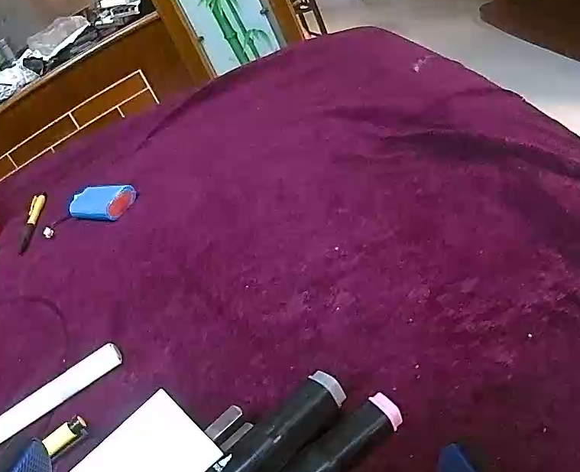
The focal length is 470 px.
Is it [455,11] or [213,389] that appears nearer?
[213,389]

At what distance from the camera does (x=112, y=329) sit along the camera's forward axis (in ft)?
0.840

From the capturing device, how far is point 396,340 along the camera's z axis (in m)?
0.184

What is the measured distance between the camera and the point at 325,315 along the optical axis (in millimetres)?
210

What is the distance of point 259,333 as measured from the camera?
0.214m

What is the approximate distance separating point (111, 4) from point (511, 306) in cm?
113.3

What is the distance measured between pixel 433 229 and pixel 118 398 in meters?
0.178

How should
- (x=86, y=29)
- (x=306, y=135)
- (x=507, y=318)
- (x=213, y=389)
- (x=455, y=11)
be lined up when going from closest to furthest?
(x=507, y=318), (x=213, y=389), (x=306, y=135), (x=86, y=29), (x=455, y=11)

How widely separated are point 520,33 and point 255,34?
1892mm

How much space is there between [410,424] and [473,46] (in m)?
2.698

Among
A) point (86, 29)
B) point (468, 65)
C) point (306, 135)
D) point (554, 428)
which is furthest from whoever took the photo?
point (468, 65)

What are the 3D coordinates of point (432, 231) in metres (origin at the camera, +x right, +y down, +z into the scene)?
(0.071, -0.004, 0.228)

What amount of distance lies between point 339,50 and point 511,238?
0.364 meters

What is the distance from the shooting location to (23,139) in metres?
1.037

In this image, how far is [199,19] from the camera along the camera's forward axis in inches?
45.53

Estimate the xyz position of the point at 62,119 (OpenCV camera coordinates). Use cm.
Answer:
(-55.4, -30.6, 104.9)

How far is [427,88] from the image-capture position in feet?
1.137

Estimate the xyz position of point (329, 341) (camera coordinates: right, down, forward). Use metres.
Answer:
(0.017, 0.045, 0.197)

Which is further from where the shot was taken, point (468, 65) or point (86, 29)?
point (468, 65)

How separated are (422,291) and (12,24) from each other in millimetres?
1317

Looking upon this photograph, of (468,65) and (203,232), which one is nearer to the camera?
(203,232)

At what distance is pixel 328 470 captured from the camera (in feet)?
0.452

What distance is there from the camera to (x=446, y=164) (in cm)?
26.7
